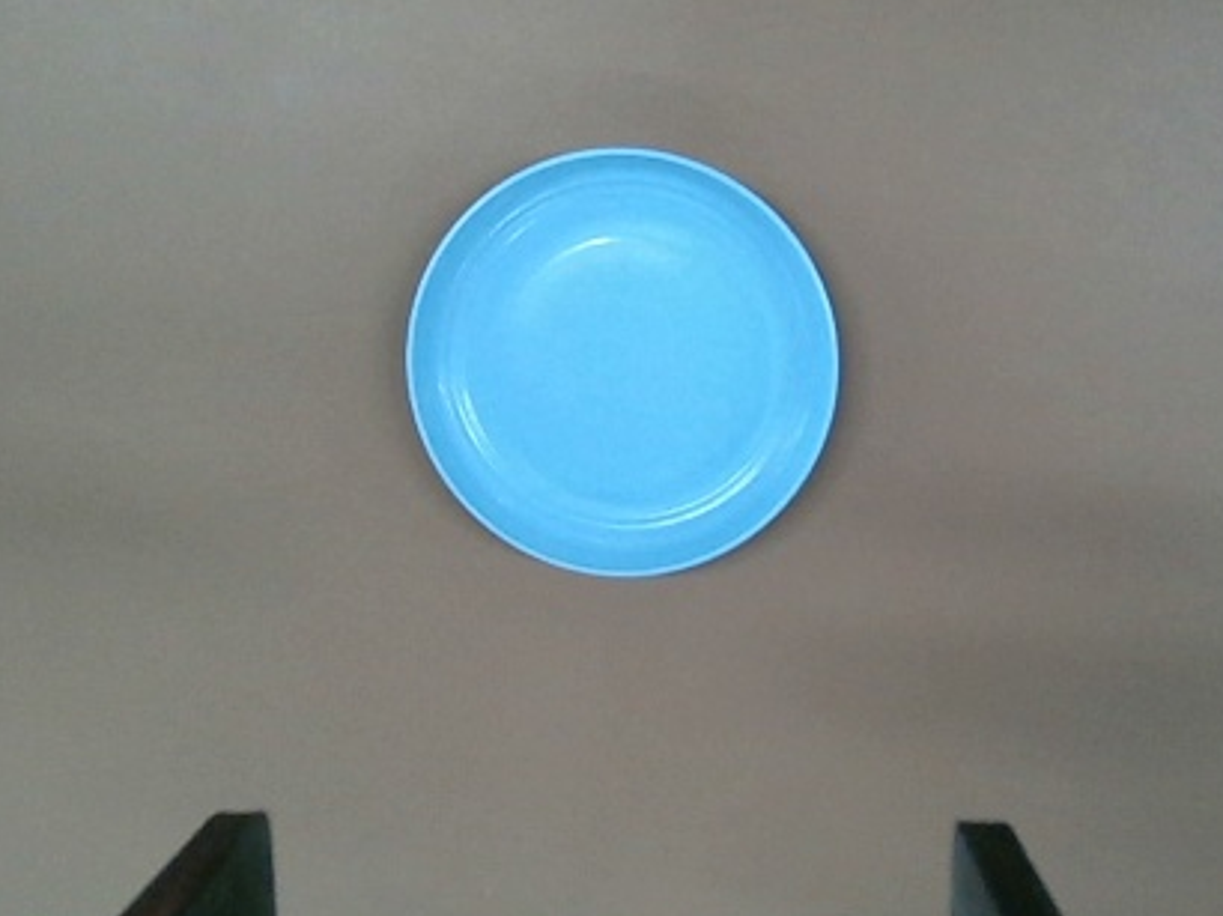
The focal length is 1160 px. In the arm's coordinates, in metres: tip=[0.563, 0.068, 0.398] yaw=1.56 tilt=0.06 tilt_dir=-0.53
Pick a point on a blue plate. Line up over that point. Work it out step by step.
Blue plate: pixel (621, 341)
Spot straight below the gripper: (694, 412)
Offset right in the image ~ -0.034 m
Offset up in the image ~ 0.034 m
Image right, in the arm's axes = (cos(yaw), sin(yaw)) = (cos(1.56), sin(1.56)) = (0.011, 1.000)
Image up, in the arm's axes = (-sin(yaw), cos(yaw)) = (-1.000, 0.011)
Move = offset right * image right + offset up * image up = -0.034 * (0.011, 1.000) + 0.034 * (-1.000, 0.011) = (-0.034, -0.034) m
Goal = tip + move = (0.563, 0.068) + (-0.034, -0.034) = (0.529, 0.034) m
Length of the move = sqrt((-0.034)**2 + (-0.034)**2) = 0.048 m
Lined up before moving (within 0.02 m)? 0.048 >= 0.02, so no
